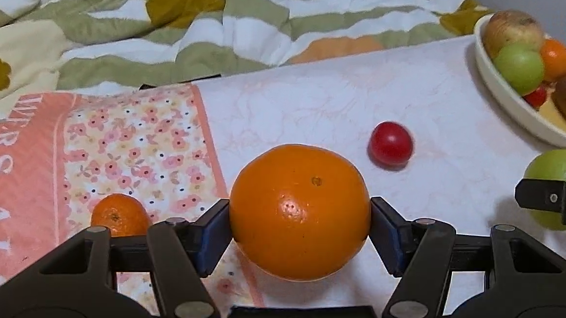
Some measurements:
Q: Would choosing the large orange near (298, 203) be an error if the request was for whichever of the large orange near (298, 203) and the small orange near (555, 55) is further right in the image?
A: Yes.
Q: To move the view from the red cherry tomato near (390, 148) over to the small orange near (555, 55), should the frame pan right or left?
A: Right.
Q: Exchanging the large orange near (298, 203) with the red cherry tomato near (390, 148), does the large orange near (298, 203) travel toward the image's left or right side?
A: Right.
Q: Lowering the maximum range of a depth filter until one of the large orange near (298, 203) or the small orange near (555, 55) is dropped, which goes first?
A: The small orange.
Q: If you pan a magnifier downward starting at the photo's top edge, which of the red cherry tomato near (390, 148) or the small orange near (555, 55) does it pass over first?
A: The small orange.
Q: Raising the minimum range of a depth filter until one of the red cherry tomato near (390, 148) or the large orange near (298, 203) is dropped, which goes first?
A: The large orange.
